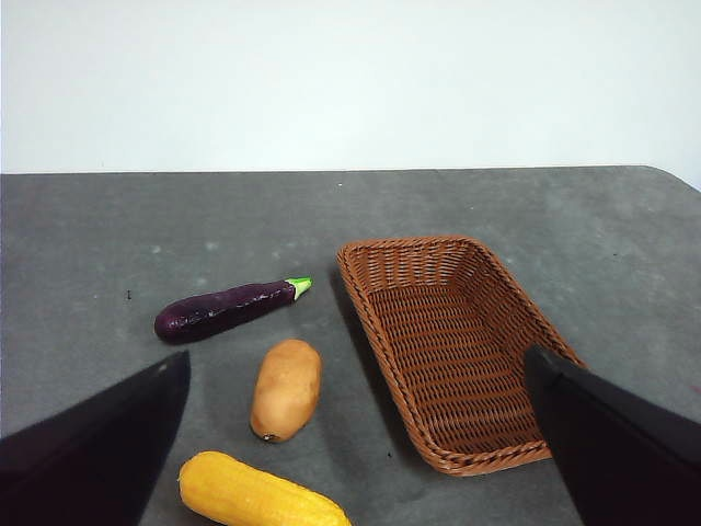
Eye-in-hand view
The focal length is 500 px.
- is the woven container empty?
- yes, there's nothing inside it.
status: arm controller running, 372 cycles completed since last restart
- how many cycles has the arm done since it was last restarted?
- it has completed 372 cycles since the last restart.
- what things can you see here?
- i can see an eggplant, a potato-like item, a yellow corn cob and a wicker basket on a grey surface, plus the dark gripper fingers.
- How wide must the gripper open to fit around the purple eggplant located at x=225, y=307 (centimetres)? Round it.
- 4 cm
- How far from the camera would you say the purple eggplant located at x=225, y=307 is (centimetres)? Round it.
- 51 cm
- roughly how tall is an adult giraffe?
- about 5 metres
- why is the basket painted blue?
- it's not blue, it's brown.
